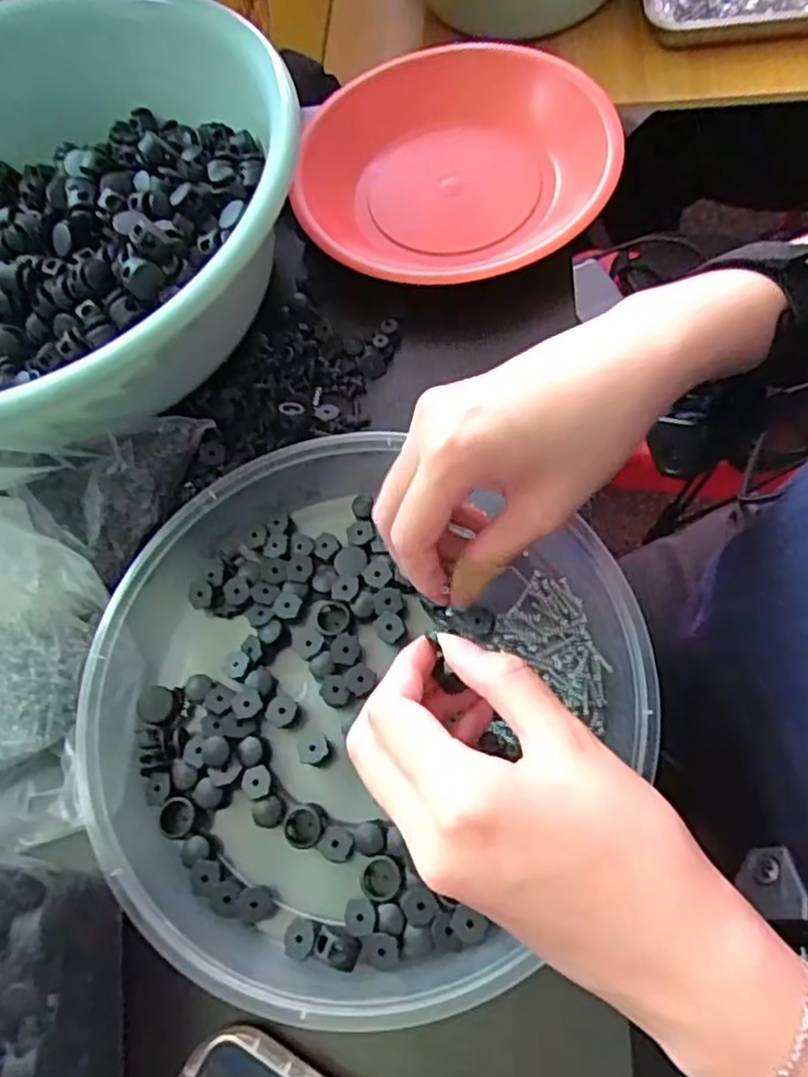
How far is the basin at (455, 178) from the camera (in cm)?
41.4
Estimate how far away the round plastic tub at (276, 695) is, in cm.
29.2
